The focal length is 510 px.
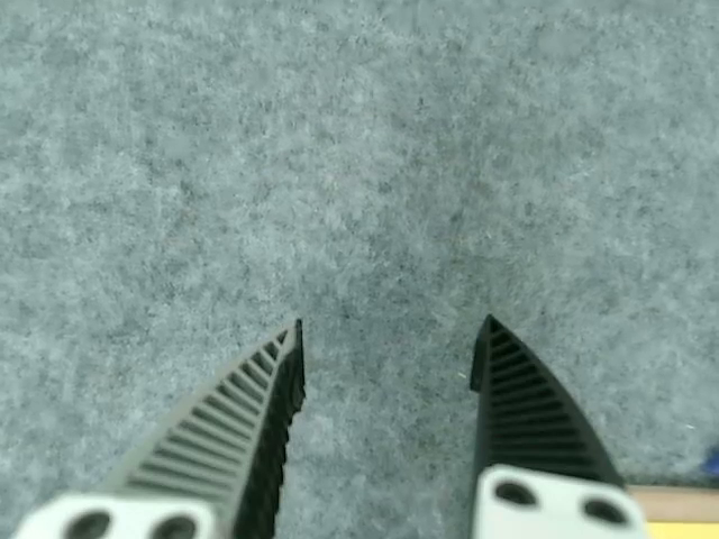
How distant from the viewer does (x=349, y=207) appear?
0.163m

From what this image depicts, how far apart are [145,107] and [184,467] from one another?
11.3cm

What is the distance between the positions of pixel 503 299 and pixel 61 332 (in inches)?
5.29

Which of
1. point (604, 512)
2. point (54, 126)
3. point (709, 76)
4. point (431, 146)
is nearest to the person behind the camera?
point (604, 512)

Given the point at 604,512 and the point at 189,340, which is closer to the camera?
the point at 604,512

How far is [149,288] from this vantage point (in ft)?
0.487

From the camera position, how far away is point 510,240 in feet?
0.564

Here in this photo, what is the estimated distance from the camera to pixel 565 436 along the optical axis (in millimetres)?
91

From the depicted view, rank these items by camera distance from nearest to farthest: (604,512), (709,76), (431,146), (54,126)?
1. (604,512)
2. (54,126)
3. (431,146)
4. (709,76)

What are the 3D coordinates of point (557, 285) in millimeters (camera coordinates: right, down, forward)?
(71, 7, 174)

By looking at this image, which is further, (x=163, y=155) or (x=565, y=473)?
(x=163, y=155)

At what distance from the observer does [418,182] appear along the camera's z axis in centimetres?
16.8

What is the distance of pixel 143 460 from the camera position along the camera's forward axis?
0.081m

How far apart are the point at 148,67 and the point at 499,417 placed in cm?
13.8

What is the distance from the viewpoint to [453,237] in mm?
168

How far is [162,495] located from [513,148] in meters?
0.150

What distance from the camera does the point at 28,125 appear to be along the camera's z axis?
14.8 cm

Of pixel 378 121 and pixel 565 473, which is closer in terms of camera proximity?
pixel 565 473

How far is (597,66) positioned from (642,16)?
0.030 m

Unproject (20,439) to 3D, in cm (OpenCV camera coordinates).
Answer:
(-9.0, 4.8, 14.0)

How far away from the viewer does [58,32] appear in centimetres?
15.2

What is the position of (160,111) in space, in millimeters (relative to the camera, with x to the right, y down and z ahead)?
(-57, -46, 154)

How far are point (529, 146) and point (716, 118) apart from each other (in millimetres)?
78
